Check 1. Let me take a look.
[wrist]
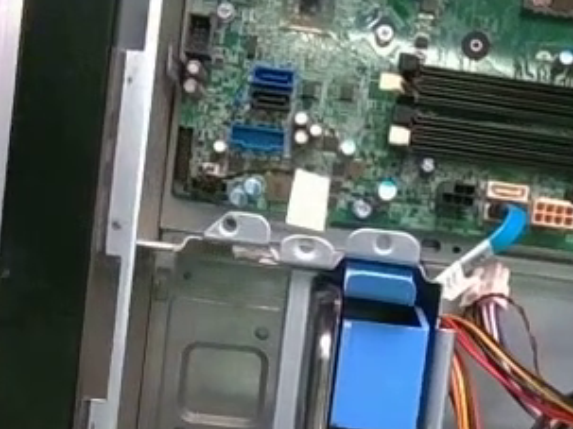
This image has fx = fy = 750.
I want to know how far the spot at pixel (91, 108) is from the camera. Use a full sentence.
Along the camera's viewing axis, the spot at pixel (91, 108) is 6.6 inches out.

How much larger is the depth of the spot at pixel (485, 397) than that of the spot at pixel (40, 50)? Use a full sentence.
Seen from the camera, the spot at pixel (485, 397) lies further off than the spot at pixel (40, 50) by about 6.1 inches.

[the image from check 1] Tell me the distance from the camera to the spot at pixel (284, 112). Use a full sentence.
The z-distance from the camera to the spot at pixel (284, 112) is 12.8 inches.

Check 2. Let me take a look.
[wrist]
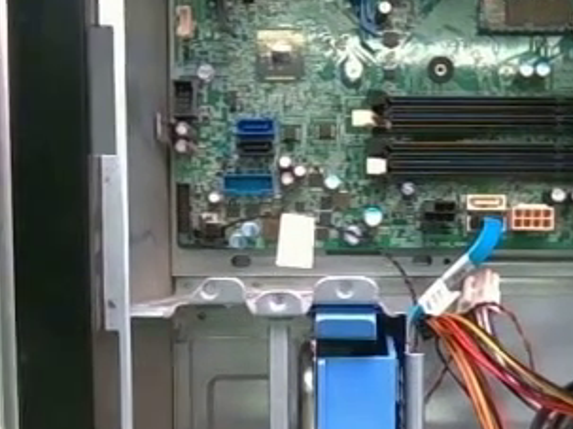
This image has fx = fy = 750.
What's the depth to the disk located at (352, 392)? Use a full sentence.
The disk located at (352, 392) appears at a camera distance of 7.8 inches.

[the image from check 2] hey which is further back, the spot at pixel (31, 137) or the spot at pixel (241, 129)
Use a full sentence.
Out of the spot at pixel (31, 137) and the spot at pixel (241, 129), the one further from the camera is the spot at pixel (241, 129).

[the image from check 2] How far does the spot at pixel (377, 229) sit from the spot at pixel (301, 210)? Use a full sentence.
Measured in 3D, the distance from the spot at pixel (301, 210) to the spot at pixel (377, 229) is 1.4 inches.

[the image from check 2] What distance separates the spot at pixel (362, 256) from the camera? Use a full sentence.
In camera coordinates, the spot at pixel (362, 256) has a depth of 13.6 inches.

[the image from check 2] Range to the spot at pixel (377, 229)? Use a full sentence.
The z-distance from the camera to the spot at pixel (377, 229) is 13.4 inches.

